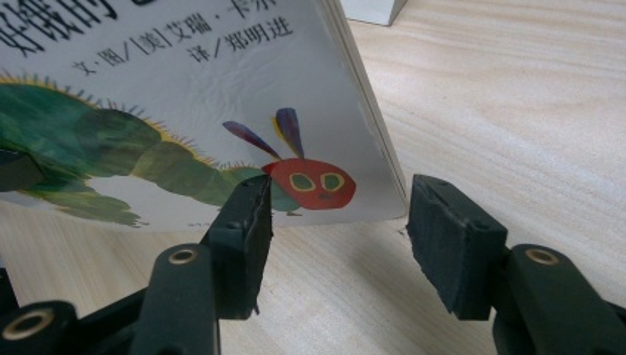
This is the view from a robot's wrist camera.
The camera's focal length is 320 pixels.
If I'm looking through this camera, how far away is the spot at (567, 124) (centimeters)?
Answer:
approx. 12.6 cm
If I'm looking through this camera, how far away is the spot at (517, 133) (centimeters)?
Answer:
approx. 13.3 cm
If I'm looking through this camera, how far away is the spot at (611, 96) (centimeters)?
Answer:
approx. 12.4 cm
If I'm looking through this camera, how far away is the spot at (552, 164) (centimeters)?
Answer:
approx. 12.3 cm
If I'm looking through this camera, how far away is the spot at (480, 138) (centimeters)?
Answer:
approx. 13.8 cm
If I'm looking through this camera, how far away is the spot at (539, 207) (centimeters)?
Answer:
approx. 12.0 cm
